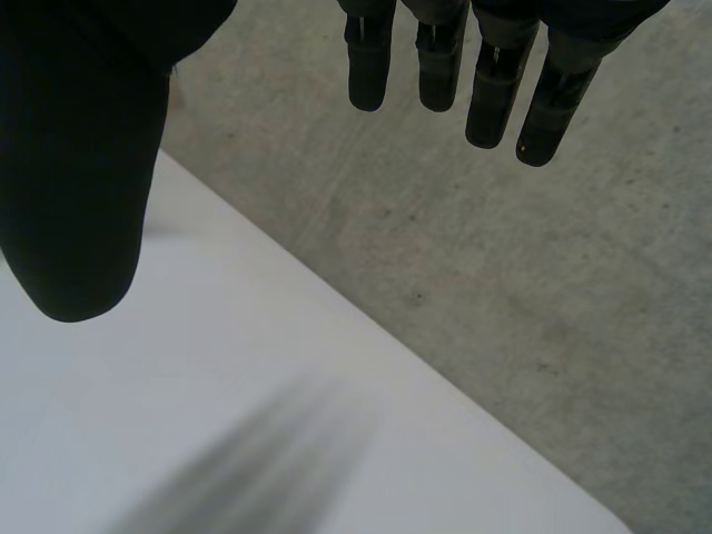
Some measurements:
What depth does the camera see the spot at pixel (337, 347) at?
55.9 centimeters
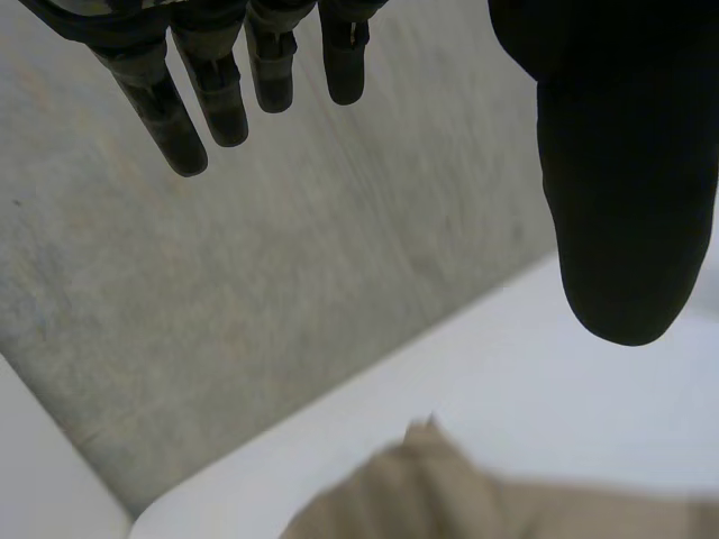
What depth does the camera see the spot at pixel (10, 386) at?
57.6 centimeters
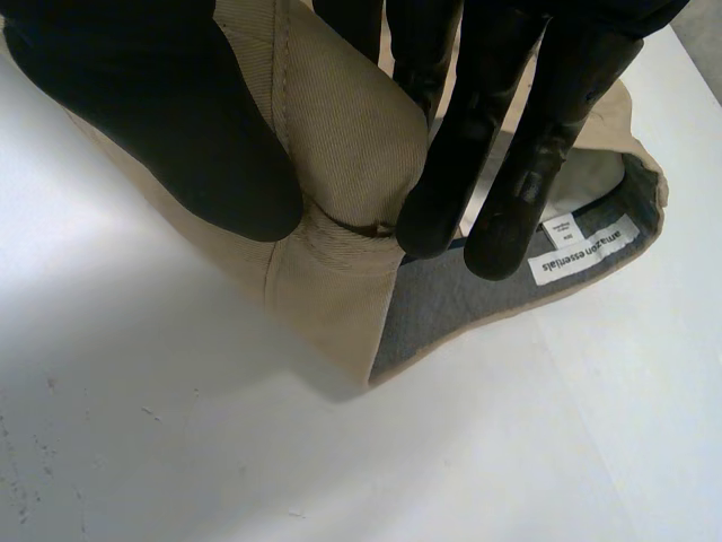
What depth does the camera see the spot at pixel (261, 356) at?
17.2 centimeters
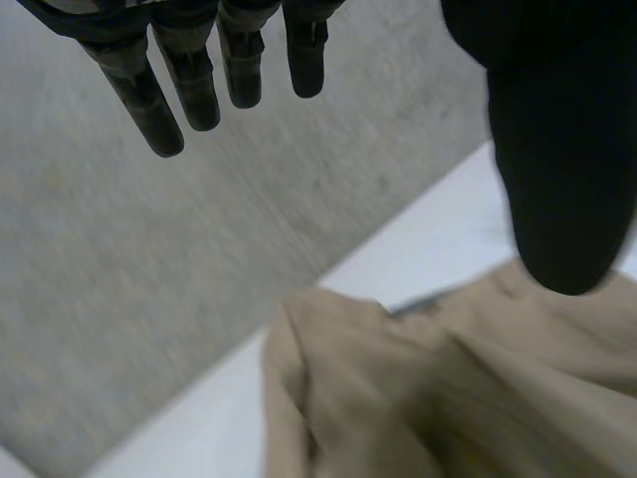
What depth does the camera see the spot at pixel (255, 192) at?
70.6 centimeters
